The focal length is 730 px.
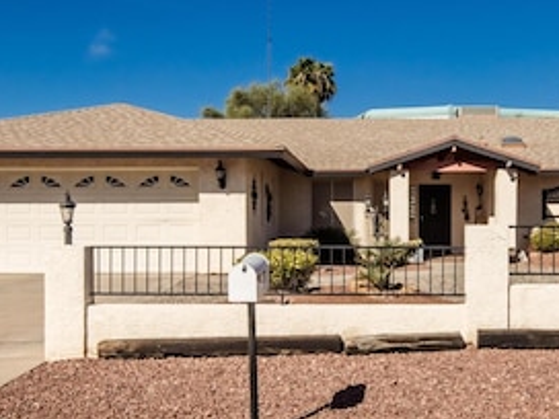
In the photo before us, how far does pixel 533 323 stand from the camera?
26.1 ft

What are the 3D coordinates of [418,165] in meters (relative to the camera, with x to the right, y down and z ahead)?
(3.52, -1.12, 18.04)

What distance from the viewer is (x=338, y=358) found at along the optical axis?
753 centimetres

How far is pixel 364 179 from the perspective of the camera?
66.7ft

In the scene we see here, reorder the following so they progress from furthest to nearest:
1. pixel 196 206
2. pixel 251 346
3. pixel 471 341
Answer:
pixel 196 206, pixel 471 341, pixel 251 346

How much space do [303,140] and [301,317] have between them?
14.9 metres

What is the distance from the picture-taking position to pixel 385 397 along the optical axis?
244 inches

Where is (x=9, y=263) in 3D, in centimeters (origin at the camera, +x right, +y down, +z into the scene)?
(-582, 115, 1641)

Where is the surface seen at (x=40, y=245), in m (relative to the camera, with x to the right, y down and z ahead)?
(-5.13, 0.75, 16.28)

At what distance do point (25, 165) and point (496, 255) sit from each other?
1160 cm

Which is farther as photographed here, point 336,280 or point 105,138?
point 105,138

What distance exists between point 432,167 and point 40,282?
941 centimetres

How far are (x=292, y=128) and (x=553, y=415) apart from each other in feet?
61.9

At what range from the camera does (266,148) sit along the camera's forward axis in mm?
15392

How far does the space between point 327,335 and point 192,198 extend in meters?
8.71

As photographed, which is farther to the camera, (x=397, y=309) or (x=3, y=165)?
(x=3, y=165)

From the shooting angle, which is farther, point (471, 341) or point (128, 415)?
point (471, 341)

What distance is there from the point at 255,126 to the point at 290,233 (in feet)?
14.5

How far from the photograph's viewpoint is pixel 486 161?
1768cm

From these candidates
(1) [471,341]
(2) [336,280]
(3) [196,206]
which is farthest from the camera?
(3) [196,206]

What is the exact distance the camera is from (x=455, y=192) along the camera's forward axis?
65.2 feet

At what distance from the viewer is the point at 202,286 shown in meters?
13.1

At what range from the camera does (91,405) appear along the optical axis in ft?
21.0
